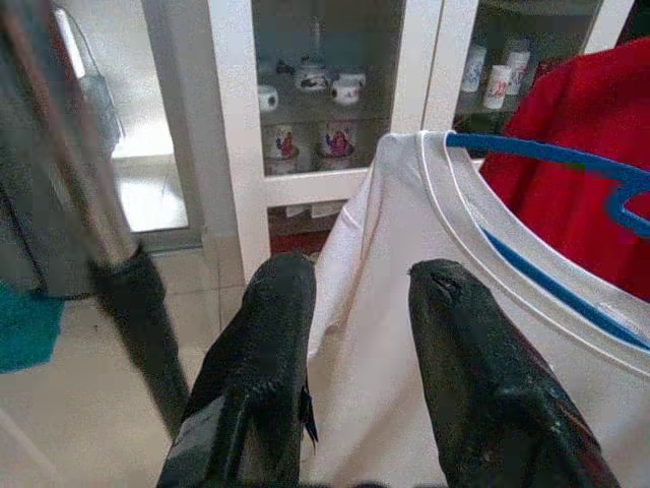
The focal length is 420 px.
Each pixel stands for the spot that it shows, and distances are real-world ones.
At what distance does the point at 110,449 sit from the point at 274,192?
0.63m

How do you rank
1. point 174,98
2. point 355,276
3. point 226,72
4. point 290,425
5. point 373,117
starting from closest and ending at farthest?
point 290,425 < point 355,276 < point 226,72 < point 373,117 < point 174,98

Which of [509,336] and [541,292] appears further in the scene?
[541,292]

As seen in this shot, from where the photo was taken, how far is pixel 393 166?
0.975 ft

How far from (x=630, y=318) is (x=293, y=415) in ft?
0.81

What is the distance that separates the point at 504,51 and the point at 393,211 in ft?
2.41

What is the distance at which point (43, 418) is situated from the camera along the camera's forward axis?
900mm

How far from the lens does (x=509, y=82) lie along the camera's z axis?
2.915 ft

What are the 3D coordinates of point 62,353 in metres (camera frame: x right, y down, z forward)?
(-0.665, 0.264, 1.030)

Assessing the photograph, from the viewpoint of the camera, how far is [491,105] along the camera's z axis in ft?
2.79

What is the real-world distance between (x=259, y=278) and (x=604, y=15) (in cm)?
94.1

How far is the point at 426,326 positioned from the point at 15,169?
1.02 metres

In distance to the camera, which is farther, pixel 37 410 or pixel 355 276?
pixel 37 410

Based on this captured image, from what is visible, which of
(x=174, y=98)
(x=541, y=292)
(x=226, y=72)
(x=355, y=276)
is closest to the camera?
(x=541, y=292)

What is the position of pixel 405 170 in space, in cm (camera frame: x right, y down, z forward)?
(5.3, -5.3, 28.7)

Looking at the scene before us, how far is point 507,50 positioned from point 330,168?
437 millimetres

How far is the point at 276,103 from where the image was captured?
77.9cm

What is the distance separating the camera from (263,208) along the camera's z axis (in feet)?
2.73

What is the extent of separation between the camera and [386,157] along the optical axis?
301mm

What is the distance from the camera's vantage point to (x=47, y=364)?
3.293ft

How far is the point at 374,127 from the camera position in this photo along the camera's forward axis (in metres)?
0.84

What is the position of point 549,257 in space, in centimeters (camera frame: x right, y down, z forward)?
(13.0, 0.6, 24.4)

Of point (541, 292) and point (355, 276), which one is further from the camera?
point (355, 276)
